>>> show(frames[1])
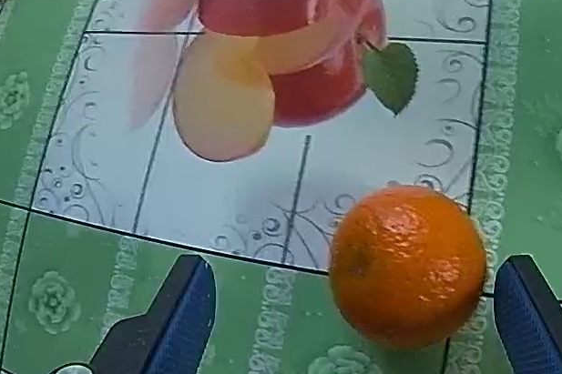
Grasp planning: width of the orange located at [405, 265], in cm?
around 3.3 centimeters

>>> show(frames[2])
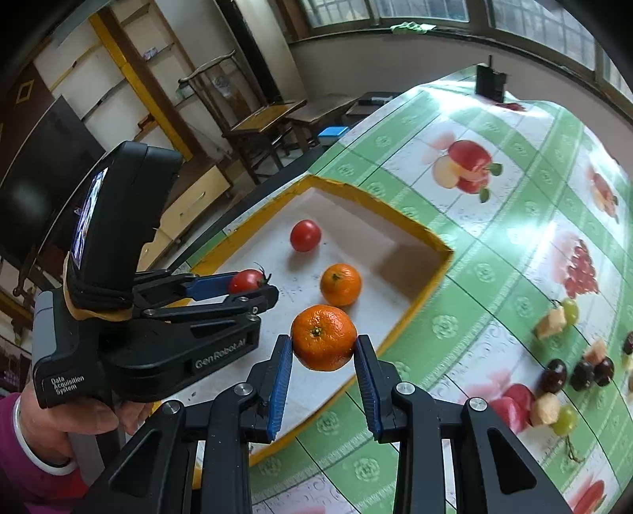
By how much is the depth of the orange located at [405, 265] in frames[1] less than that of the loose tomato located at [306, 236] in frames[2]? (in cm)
12.7 centimeters

